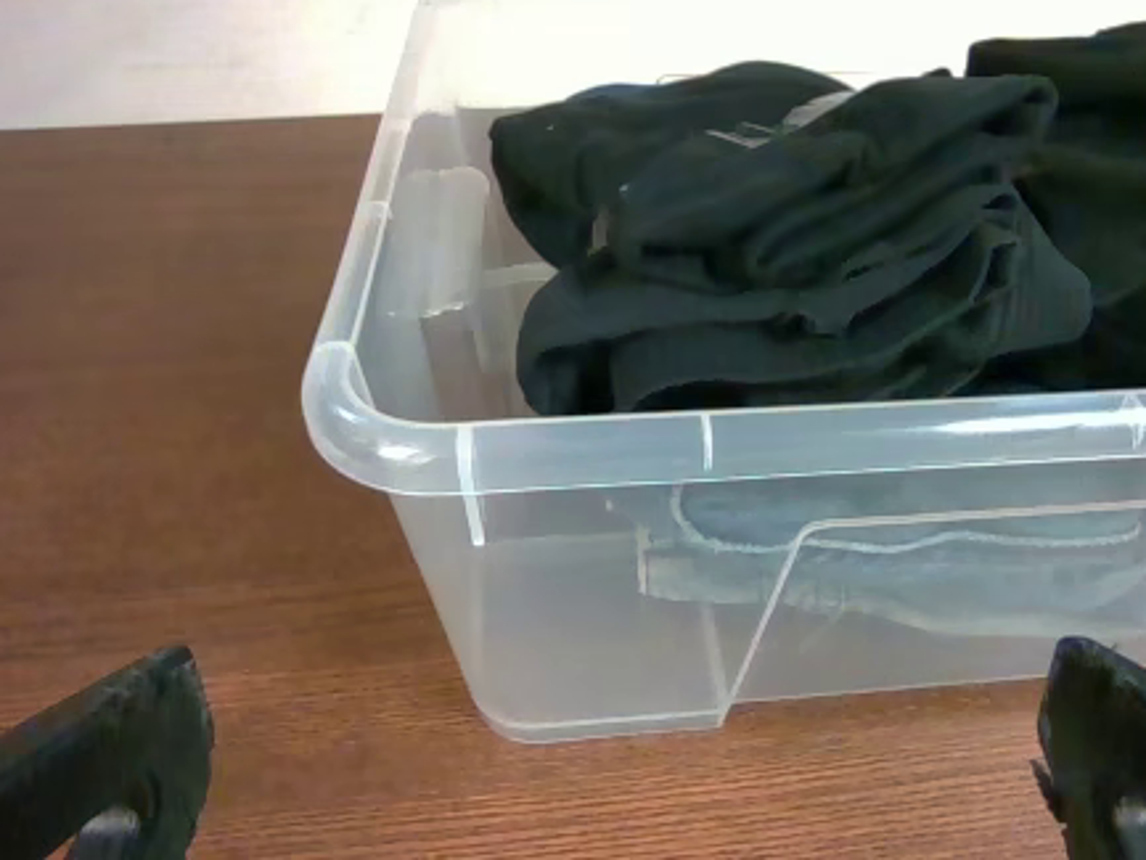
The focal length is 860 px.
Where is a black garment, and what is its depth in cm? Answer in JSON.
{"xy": [827, 263], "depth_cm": 18.8}
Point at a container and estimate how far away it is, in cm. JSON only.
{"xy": [686, 564], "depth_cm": 18.7}
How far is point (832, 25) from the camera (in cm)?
37.4
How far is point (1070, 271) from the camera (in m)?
0.190
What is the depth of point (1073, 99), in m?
0.269
